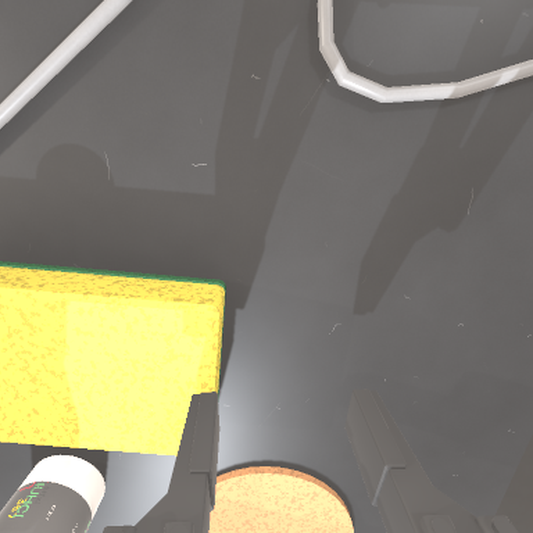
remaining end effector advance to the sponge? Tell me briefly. 0.8 centimetres more.
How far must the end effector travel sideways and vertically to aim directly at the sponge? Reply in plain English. 7.9 centimetres left and 2.3 centimetres up in the end effector's frame.
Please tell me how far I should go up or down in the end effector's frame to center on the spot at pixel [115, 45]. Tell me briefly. Moving 12.6 centimetres up aligns it.
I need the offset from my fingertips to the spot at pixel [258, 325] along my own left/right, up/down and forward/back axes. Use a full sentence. The move is 0.8 centimetres left, 1.3 centimetres up and 3.6 centimetres forward.
